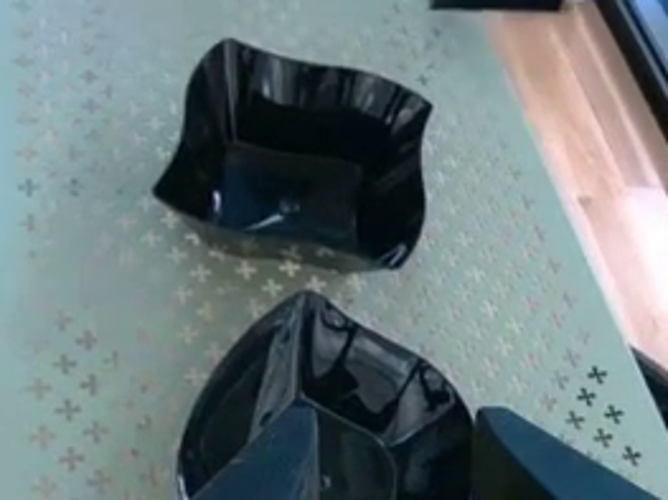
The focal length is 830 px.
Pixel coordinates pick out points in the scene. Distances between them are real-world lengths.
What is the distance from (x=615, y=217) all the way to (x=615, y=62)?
168 millimetres

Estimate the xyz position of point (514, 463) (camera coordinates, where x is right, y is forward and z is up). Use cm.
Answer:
(2.0, 8.9, -2.3)

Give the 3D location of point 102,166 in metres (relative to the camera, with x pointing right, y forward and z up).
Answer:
(-0.085, 0.308, 0.030)

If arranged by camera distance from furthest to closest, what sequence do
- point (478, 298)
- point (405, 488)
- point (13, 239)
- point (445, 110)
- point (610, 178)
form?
point (610, 178), point (445, 110), point (478, 298), point (13, 239), point (405, 488)

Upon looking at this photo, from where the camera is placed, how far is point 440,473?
0.767ft

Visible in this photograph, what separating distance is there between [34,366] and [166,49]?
0.156 m

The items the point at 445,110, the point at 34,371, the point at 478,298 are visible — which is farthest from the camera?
the point at 445,110

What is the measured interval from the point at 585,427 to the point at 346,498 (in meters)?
0.101

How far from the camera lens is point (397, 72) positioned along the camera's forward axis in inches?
14.85

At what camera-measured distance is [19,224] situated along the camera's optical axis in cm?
28.4

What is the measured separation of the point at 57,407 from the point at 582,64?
539 millimetres

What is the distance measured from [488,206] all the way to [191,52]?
0.140 m

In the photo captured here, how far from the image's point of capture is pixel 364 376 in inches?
9.84

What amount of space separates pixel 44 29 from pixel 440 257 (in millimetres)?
185

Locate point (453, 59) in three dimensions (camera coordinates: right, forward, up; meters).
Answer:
(0.055, 0.389, 0.087)

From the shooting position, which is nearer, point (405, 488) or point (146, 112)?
point (405, 488)

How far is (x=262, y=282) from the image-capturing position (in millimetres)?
294

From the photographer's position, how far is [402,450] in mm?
238

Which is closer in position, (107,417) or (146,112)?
(107,417)

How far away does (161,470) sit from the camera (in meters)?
0.244

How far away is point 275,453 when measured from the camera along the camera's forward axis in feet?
0.287

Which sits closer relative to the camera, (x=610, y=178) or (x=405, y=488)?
(x=405, y=488)

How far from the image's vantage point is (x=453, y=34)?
400mm
